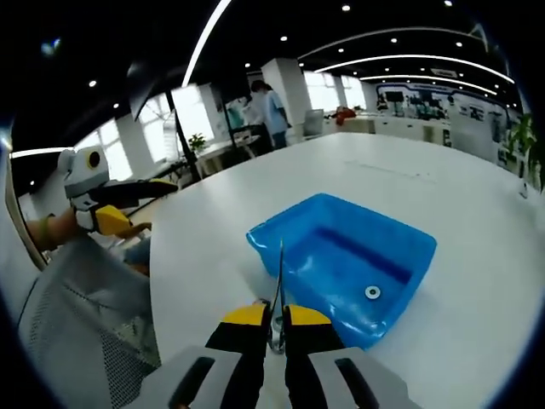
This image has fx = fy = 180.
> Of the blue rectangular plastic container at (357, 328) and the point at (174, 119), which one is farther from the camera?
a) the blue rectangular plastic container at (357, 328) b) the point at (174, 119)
b
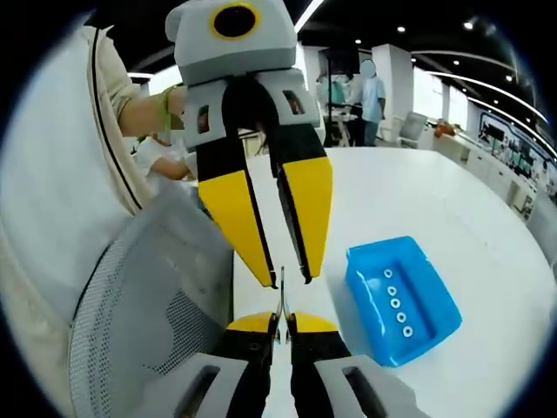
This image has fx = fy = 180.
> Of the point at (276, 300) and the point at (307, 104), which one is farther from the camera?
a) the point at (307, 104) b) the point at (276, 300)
b
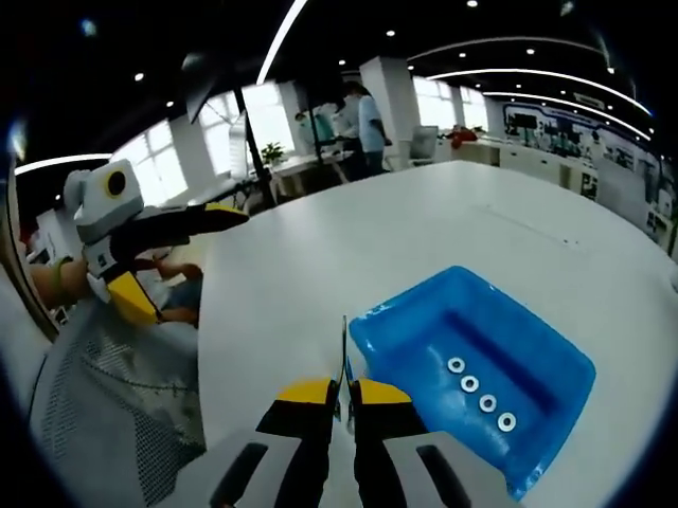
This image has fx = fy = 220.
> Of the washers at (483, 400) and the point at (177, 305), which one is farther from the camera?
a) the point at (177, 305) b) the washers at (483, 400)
a
